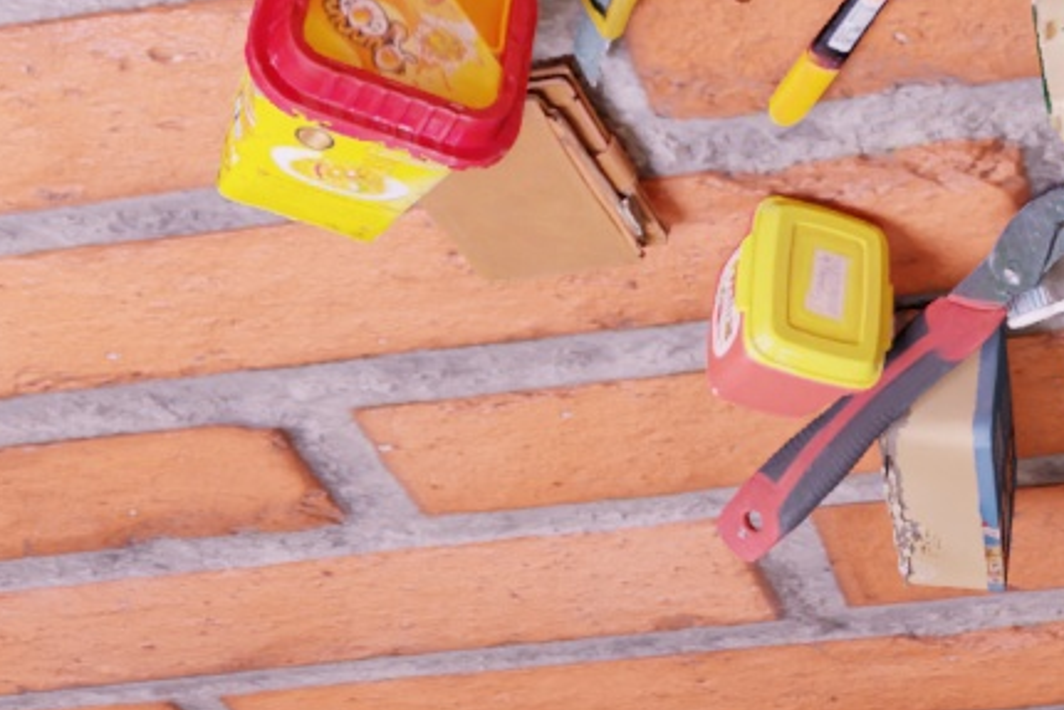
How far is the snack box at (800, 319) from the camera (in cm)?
111.0
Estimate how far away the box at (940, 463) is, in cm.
119.9
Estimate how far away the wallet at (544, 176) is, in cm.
107.4
